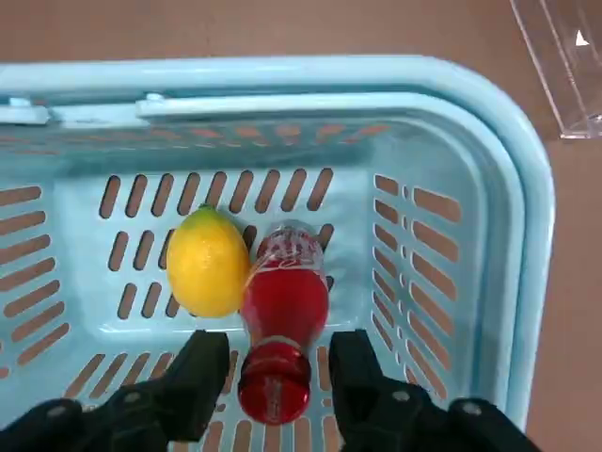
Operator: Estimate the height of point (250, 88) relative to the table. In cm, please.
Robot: Approx. 17.9 cm.
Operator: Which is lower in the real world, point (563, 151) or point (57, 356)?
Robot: Point (563, 151).
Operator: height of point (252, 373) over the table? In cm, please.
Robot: Approx. 18.4 cm.
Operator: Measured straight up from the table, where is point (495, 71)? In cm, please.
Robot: Approx. 0.0 cm.
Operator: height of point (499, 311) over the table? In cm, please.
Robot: Approx. 17.5 cm.
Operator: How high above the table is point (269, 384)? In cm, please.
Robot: Approx. 18.8 cm.
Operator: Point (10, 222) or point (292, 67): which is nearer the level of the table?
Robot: Point (10, 222).
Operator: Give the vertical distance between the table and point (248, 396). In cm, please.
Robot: Approx. 18.8 cm.
